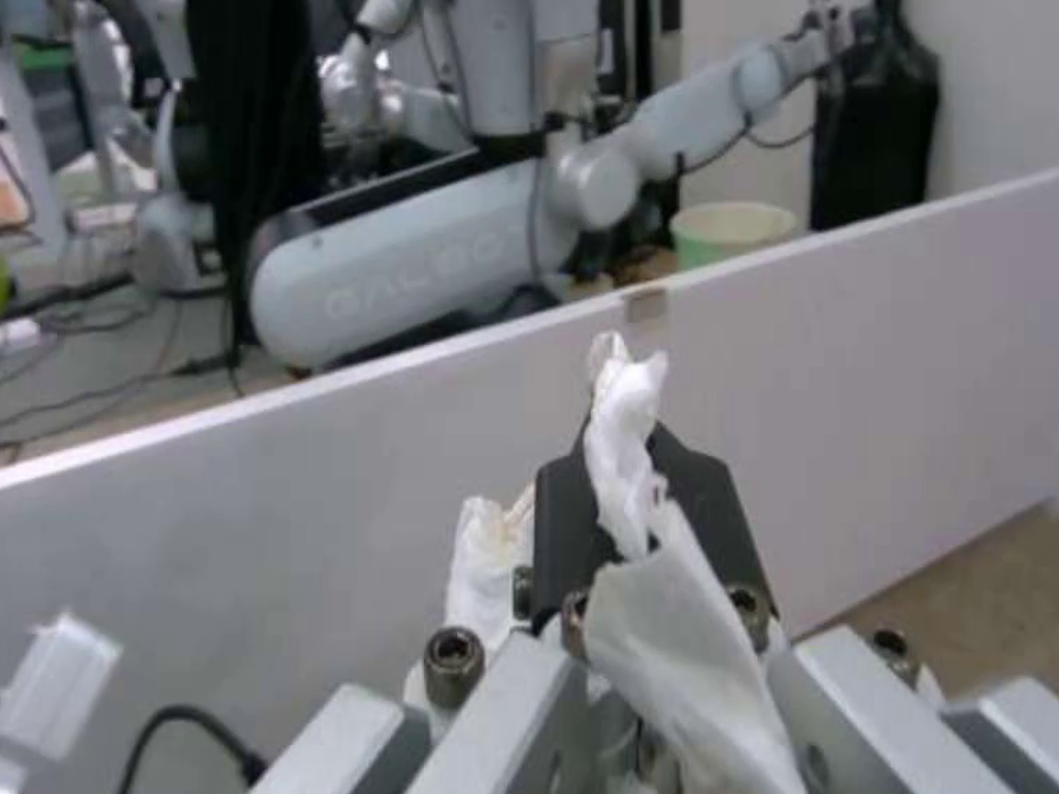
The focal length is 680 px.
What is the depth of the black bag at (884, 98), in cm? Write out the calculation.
Real size ≈ 23.5 cm
Edges: (819, 92), (936, 104)
Size in the image = √((936 - 819)² + (104 - 92)²) = 118 px
Distance from the camera = focal length × real size / size in the image = 680 × 23.5 / 118 = 135.4 cm
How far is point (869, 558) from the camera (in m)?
0.905
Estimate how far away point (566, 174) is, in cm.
99.4
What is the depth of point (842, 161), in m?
1.406
